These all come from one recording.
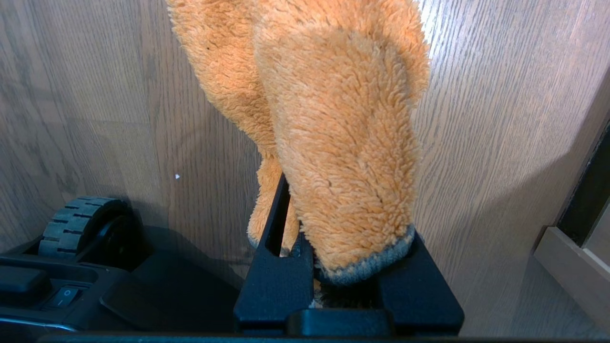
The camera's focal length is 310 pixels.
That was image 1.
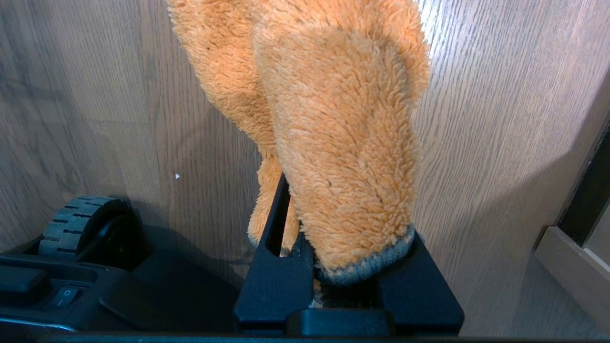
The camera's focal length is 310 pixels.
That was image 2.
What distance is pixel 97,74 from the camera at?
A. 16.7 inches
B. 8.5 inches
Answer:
A
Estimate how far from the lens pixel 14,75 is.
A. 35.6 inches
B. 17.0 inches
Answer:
B
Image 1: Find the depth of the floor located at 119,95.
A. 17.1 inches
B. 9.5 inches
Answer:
A
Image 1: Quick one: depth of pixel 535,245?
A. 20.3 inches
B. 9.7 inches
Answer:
A
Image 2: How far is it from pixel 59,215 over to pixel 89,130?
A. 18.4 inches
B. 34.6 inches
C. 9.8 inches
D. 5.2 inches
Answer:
D
